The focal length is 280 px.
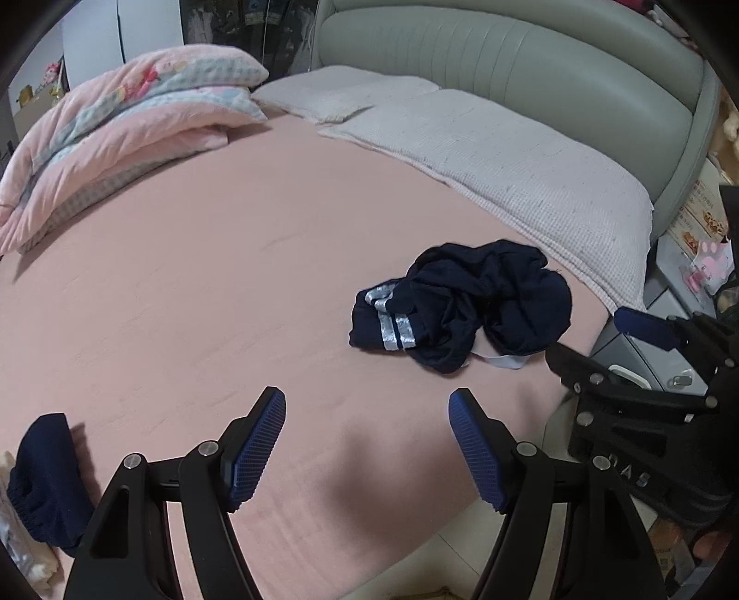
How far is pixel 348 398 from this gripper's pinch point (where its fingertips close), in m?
0.13

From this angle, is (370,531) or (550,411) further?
(550,411)

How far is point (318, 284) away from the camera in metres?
0.33

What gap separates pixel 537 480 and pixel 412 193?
46.0 centimetres

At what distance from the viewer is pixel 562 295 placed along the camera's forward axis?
9.18 inches

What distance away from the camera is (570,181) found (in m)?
0.38

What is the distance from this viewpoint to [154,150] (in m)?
0.51

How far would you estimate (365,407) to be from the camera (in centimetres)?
25.2

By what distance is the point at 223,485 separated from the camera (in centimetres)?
7.1

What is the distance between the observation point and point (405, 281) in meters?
0.28

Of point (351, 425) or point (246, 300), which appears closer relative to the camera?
point (351, 425)

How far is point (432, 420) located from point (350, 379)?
0.09 metres

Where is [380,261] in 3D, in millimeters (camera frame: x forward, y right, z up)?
(354, 19, 68)

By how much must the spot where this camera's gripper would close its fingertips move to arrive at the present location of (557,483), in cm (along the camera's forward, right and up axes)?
(-6.3, 6.4, -2.1)

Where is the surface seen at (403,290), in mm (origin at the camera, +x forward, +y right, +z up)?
(280, 38, 26)

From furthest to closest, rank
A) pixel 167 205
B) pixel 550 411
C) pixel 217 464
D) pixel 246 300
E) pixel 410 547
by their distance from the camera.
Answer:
1. pixel 167 205
2. pixel 246 300
3. pixel 550 411
4. pixel 410 547
5. pixel 217 464

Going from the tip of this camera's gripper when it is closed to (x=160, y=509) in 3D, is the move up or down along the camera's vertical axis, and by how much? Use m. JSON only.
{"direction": "down", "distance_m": 0.033}

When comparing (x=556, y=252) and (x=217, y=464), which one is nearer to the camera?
(x=217, y=464)

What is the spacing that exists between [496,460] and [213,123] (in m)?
0.85

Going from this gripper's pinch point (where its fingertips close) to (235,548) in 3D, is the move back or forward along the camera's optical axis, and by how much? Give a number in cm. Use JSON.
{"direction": "back", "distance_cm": 8.2}

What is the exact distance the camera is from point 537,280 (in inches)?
9.72

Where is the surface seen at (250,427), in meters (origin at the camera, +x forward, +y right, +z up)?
(0.096, -0.043, -0.042)

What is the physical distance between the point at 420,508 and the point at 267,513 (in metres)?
0.13

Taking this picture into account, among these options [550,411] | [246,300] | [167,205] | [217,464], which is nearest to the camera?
[217,464]

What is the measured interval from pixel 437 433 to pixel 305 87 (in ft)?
3.34

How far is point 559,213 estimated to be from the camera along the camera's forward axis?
1.207 ft

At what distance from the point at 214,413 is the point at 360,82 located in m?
0.96
